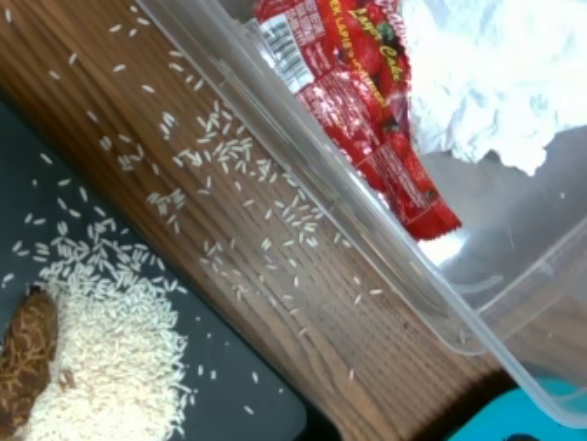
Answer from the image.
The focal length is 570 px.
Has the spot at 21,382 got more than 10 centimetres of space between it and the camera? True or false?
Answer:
true
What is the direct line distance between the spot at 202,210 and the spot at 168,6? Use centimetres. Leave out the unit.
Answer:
10.1
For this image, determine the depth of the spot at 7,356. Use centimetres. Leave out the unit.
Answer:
25.6
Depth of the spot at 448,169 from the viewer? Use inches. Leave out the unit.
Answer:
12.4
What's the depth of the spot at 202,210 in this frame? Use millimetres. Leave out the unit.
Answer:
293
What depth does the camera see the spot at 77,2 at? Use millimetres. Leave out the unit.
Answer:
270
